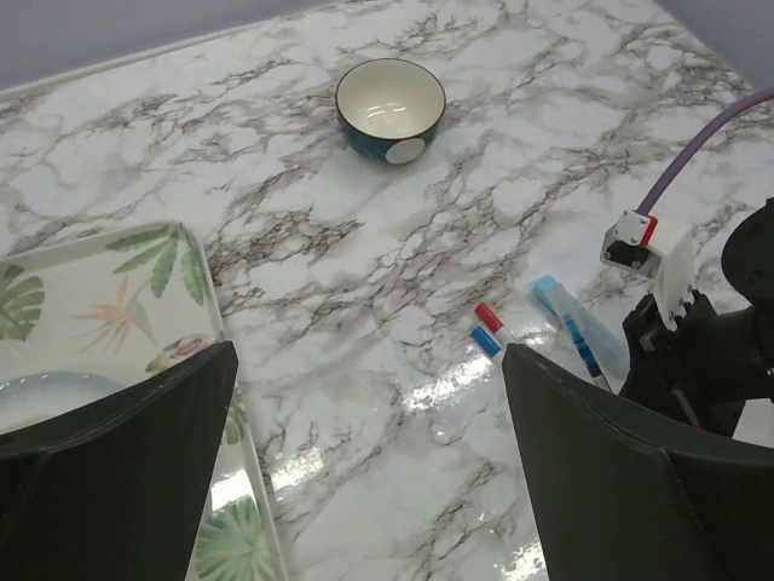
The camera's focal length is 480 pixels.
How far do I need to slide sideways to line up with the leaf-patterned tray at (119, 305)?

left by 24.2cm

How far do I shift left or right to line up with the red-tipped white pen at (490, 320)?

right by 10.1cm

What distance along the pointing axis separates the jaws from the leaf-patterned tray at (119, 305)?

18.8cm

